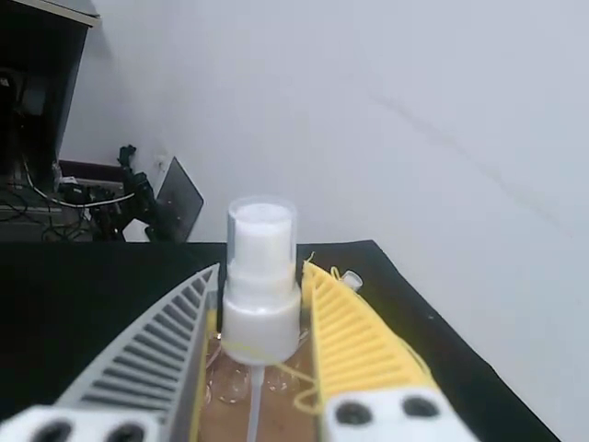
Q: How far from the camera would you say pixel (255, 29) is (cm)? Answer in a sentence.
A: The camera is 72.4 cm from pixel (255, 29).
Q: How far from the camera would you say pixel (520, 236) is (cm)? Answer in a sentence.
A: The camera is 45.6 cm from pixel (520, 236).
Q: How far from the camera would you say pixel (404, 43) is (cm)? Answer in a sentence.
A: The camera is 54.0 cm from pixel (404, 43).
